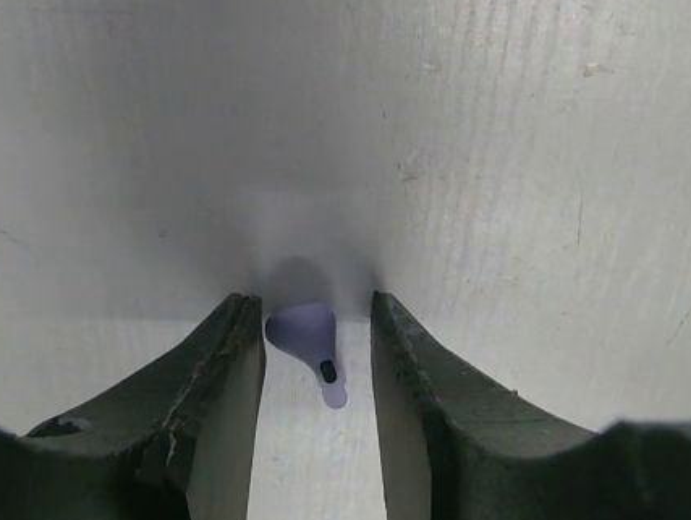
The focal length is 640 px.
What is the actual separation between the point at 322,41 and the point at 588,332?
0.095 meters

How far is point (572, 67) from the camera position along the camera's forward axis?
12.6 cm

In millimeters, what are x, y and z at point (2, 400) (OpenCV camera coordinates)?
(-88, 36, 160)

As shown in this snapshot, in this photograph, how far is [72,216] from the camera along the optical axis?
0.446 feet

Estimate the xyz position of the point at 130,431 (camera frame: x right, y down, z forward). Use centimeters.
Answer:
(-2.3, 1.9, 6.9)

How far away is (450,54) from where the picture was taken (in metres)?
0.124

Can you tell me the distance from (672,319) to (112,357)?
0.137 meters

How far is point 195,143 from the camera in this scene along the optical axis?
5.10 inches

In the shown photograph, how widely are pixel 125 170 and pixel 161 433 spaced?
0.079 m

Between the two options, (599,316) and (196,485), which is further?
(599,316)

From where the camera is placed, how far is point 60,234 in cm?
13.8

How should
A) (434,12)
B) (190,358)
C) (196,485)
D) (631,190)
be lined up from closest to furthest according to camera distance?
(196,485) → (190,358) → (434,12) → (631,190)

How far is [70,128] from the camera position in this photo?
0.415ft

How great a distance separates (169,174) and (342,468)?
0.094 metres

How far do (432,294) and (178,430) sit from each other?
9.0 cm

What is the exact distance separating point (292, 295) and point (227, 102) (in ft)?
0.155

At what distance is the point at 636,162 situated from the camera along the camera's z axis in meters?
0.137

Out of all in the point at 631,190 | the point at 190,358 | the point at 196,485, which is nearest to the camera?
the point at 196,485

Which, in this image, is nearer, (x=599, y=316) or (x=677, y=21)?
(x=677, y=21)

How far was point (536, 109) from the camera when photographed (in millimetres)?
130

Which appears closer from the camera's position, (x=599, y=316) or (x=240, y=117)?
(x=240, y=117)

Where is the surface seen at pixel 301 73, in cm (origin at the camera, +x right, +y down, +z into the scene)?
(-0.9, -3.7, 12.4)

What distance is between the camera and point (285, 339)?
0.150m
